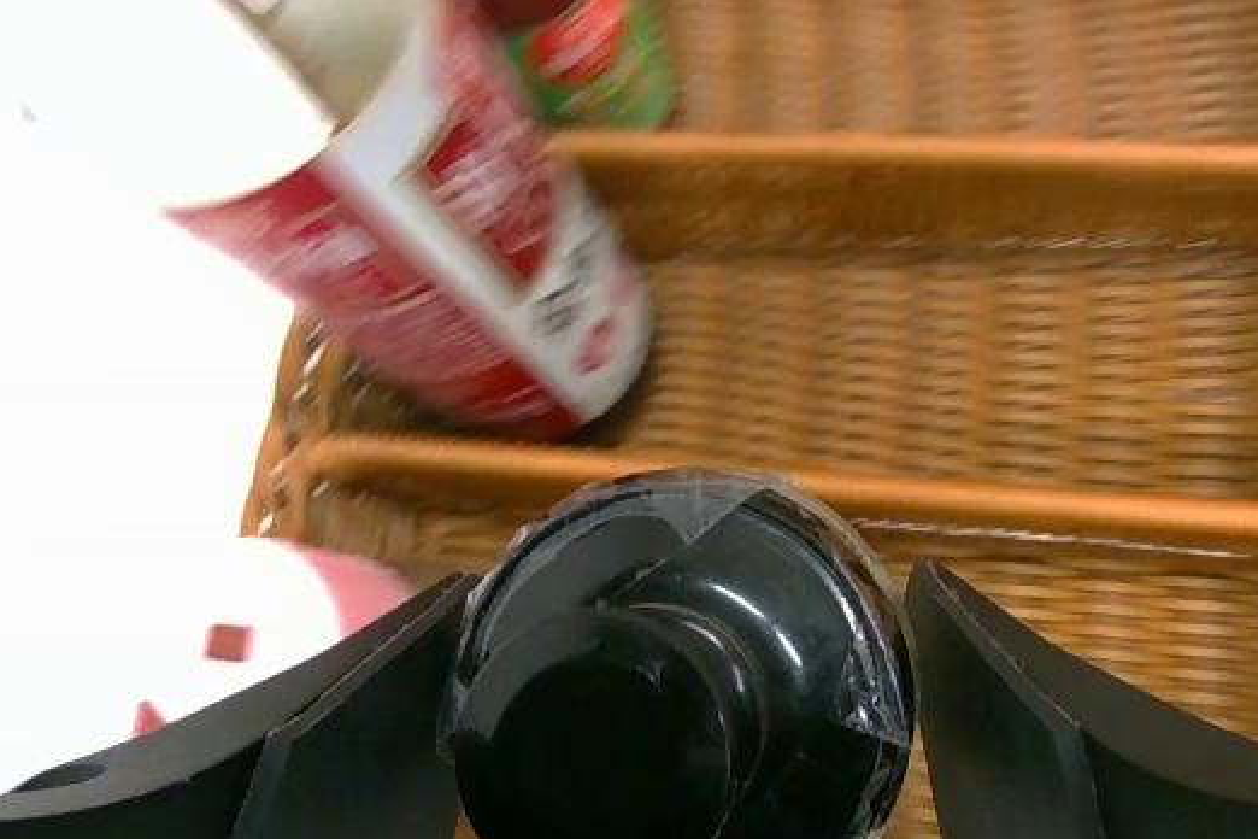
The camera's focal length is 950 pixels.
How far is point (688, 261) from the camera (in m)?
0.288
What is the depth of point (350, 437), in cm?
23.6
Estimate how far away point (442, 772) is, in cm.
12.0
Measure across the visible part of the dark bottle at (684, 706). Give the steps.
Real span ≈ 5.3 cm
Edges: (458, 661), (907, 751)
Apparent span = √((907 - 458)² + (751 - 661)²) = 458 px
